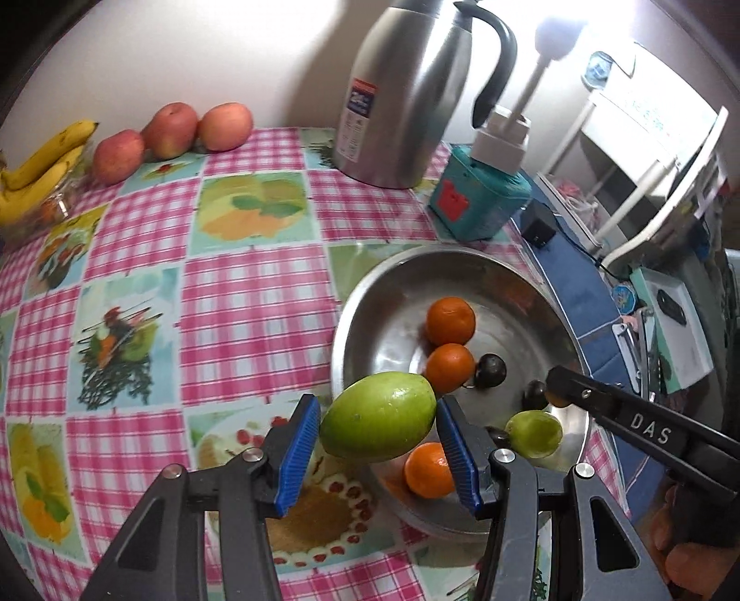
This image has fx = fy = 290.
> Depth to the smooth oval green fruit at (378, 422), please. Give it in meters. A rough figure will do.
About 0.10 meters
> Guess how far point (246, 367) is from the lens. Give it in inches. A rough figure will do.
About 7 inches
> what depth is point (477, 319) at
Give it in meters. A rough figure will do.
About 0.25 meters
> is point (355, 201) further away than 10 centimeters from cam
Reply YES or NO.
YES
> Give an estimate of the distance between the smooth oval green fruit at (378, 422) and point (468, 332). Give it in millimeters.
About 123 millimeters
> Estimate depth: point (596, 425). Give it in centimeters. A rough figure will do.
About 23 centimeters
